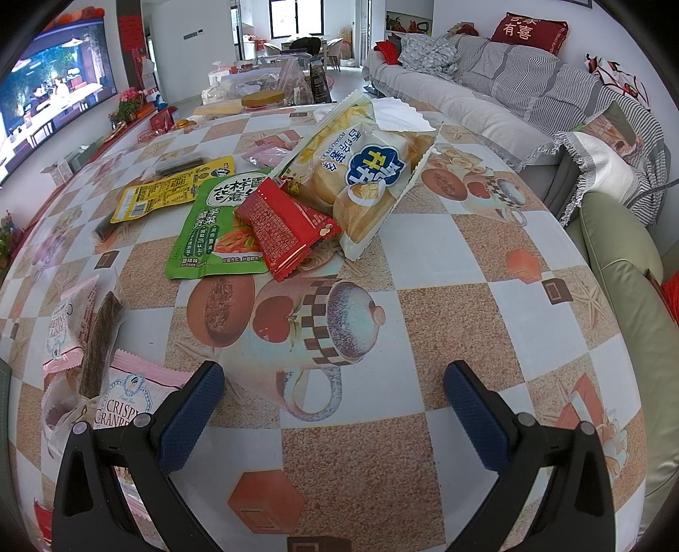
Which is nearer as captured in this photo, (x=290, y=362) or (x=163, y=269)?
(x=290, y=362)

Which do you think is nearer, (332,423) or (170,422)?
(170,422)

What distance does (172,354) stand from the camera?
116 mm

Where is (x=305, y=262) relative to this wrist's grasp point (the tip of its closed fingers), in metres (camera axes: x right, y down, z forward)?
(-0.016, -0.050, 0.018)

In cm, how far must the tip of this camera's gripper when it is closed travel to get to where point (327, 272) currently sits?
4.6

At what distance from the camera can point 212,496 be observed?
76 millimetres

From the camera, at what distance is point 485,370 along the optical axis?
0.110 metres

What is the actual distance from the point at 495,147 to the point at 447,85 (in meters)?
0.588

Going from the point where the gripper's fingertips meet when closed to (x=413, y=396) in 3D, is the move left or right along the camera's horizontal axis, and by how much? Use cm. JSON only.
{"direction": "right", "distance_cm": 3.5}

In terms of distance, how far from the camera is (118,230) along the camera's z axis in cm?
17.9

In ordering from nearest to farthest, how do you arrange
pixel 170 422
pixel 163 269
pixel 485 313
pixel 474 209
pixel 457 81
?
pixel 170 422, pixel 485 313, pixel 163 269, pixel 474 209, pixel 457 81

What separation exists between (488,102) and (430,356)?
1282 mm

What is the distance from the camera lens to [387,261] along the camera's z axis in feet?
0.489

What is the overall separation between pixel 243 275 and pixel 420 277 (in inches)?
3.95

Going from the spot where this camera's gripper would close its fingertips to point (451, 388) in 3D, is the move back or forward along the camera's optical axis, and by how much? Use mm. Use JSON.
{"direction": "back", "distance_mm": 34}

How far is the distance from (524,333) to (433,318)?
0.195 feet

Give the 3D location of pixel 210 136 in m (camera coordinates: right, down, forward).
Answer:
(-0.172, -0.212, 0.288)

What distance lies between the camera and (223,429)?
0.315 ft

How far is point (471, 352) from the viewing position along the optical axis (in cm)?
11.6

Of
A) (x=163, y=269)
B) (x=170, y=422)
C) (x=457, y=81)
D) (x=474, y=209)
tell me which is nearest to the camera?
(x=170, y=422)

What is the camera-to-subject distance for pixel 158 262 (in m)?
0.153

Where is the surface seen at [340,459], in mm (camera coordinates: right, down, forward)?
(2, 69, 90)

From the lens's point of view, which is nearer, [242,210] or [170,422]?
[170,422]

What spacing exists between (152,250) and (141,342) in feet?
0.254

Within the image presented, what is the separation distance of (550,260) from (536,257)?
0.016 metres

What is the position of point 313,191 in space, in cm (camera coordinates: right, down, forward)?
(-1.2, -5.9, 15.1)

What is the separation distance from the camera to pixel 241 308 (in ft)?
0.433
